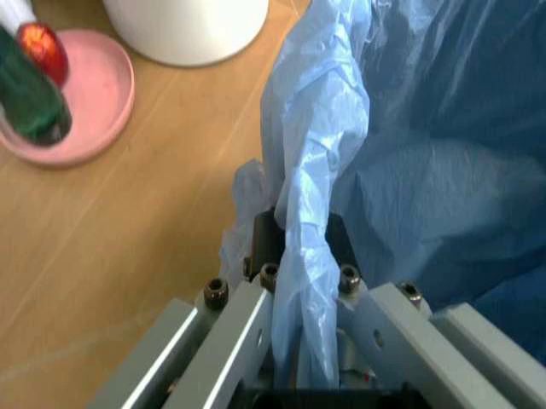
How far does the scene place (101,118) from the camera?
0.473 meters

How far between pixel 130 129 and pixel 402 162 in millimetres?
447

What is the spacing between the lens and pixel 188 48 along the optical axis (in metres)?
0.509

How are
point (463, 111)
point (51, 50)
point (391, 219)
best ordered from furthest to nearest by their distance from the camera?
point (51, 50)
point (391, 219)
point (463, 111)

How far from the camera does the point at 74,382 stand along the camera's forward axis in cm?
35.5

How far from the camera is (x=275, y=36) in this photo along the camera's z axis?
60.3 cm

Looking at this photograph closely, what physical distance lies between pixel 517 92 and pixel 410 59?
0.216ft

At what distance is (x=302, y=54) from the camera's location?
11.0cm

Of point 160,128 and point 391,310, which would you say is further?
point 160,128

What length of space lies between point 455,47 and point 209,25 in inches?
16.75

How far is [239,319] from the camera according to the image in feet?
0.247

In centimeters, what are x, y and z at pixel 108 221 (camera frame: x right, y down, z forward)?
(-25.5, 1.8, 42.7)

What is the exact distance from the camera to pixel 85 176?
0.444 meters

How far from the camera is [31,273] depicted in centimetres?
38.9

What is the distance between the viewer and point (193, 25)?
1.564 feet

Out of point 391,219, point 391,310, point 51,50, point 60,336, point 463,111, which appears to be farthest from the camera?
point 51,50

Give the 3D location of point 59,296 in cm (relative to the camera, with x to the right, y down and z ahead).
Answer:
(-30.1, 9.6, 38.4)

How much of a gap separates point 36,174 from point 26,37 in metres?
0.156

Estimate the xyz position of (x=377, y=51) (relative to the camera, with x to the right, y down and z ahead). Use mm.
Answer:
(67, -73, 172)

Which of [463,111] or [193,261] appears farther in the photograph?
[193,261]

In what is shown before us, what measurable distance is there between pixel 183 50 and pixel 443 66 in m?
0.458

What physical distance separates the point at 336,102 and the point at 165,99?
0.484 m

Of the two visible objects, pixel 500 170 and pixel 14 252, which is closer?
pixel 500 170
